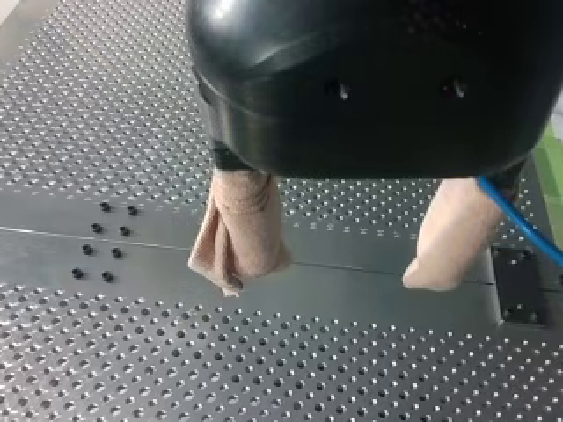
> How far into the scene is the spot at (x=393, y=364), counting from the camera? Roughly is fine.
0.52 m
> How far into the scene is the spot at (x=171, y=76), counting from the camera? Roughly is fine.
0.79 m
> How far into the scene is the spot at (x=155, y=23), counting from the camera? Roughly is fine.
0.87 m
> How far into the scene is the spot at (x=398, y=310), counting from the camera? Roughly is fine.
0.55 m
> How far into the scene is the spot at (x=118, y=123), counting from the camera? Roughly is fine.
0.71 m
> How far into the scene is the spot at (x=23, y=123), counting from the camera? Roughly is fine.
0.70 m
